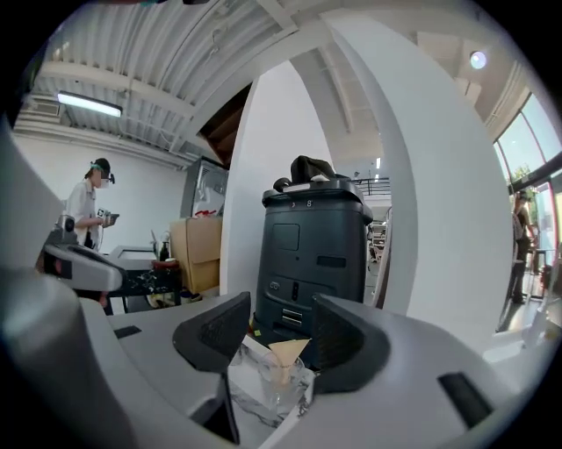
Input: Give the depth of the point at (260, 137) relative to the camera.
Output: Close to 899 mm.
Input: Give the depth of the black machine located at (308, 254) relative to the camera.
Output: Close to 552 mm.
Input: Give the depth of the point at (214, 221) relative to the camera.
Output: Close to 786 mm.
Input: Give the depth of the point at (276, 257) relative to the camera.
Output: Close to 640 mm.
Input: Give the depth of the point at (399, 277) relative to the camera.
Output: Close to 191 mm.
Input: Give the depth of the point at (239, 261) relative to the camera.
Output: Close to 781 mm.
